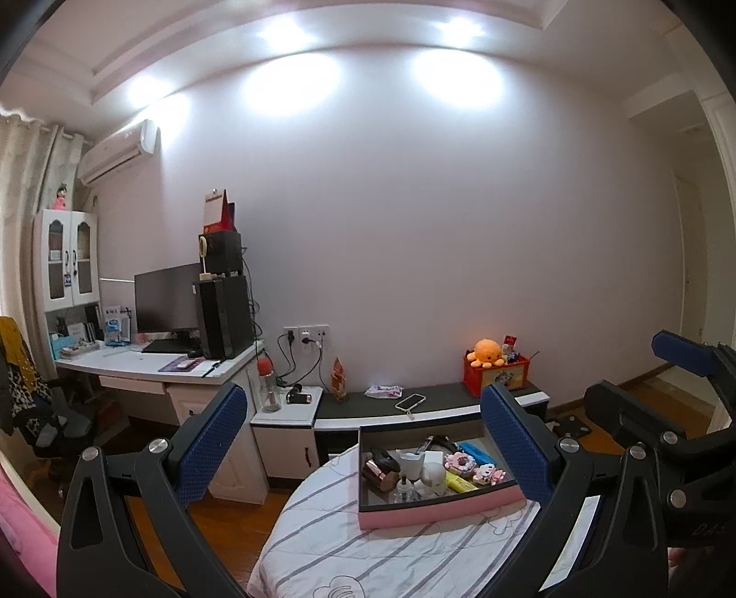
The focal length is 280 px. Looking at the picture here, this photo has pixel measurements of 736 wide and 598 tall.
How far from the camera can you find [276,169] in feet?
4.57

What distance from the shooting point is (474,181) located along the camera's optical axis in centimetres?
139.0

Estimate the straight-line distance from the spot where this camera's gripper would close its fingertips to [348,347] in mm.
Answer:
1396

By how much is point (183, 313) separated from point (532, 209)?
2076 millimetres

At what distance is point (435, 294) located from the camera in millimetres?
1470

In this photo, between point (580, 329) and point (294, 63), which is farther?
point (580, 329)

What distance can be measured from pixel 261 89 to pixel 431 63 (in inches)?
42.66

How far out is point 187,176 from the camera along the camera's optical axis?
1.40 m

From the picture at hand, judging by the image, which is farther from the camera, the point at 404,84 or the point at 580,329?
the point at 580,329

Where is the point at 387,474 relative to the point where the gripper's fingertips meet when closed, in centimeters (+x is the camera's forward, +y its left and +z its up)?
(28.6, -4.4, -25.5)

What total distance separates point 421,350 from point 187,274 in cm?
133.1

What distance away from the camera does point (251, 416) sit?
1.19 metres

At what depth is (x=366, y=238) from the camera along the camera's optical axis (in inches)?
56.53

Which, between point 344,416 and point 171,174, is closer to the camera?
point 344,416

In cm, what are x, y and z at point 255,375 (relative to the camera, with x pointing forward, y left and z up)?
(126.7, 50.3, -35.0)

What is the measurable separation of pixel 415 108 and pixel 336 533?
1816 mm

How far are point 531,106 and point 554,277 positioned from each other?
1.18m

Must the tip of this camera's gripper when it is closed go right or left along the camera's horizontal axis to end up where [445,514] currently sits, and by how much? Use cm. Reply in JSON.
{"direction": "right", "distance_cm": 12.9}

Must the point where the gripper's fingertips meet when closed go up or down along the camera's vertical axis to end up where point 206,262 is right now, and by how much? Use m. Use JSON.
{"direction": "up", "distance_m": 0.219}

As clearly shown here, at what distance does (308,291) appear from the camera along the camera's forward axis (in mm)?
1474

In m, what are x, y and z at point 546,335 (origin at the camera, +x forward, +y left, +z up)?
(1.496, -1.159, -0.207)

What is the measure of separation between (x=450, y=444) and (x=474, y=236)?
3.941ft

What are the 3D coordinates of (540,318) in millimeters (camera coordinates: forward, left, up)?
(1483, -1093, -98)

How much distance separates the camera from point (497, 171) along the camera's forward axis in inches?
54.28

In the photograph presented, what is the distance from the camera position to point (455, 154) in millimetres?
1372
